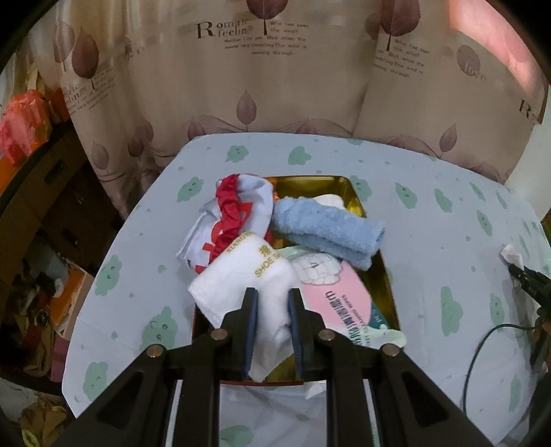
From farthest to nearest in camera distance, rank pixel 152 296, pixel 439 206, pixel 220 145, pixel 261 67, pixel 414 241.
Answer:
pixel 220 145 → pixel 261 67 → pixel 439 206 → pixel 414 241 → pixel 152 296

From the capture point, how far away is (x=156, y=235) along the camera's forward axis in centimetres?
27.9

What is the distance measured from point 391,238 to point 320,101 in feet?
1.032

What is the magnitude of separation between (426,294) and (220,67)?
54.1cm

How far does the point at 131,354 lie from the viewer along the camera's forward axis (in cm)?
17.7

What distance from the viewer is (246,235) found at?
14.1cm

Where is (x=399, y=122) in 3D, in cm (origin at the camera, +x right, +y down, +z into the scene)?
(28.4, -25.5, 35.8)

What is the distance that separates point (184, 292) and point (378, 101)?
1.596 ft

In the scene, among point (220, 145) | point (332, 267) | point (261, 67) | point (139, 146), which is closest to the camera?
point (332, 267)

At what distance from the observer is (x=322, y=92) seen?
352mm

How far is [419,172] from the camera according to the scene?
356mm

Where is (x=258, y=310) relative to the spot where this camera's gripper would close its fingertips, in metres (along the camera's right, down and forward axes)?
(-0.007, 0.007, -0.016)

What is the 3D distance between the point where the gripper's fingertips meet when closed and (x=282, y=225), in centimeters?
7.4

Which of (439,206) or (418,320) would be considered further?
(439,206)

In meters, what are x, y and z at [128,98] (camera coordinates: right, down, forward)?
(-0.389, -0.377, 0.381)

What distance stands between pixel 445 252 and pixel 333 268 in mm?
222

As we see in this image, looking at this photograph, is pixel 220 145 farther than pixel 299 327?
Yes

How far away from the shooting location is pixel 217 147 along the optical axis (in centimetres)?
42.4

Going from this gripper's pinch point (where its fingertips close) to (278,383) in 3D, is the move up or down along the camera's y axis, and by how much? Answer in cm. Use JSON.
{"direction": "down", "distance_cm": 7.3}

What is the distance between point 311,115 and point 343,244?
14.35 inches

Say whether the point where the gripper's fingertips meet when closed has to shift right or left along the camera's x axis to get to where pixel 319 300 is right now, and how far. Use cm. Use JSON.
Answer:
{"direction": "right", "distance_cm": 3.5}

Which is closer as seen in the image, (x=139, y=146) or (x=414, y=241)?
(x=414, y=241)

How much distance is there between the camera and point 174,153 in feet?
1.661

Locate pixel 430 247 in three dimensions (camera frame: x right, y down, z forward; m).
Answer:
(0.233, 0.016, 0.246)

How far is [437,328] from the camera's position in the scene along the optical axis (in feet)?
0.577

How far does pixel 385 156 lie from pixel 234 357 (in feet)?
1.511

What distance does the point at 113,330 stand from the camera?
0.192 metres
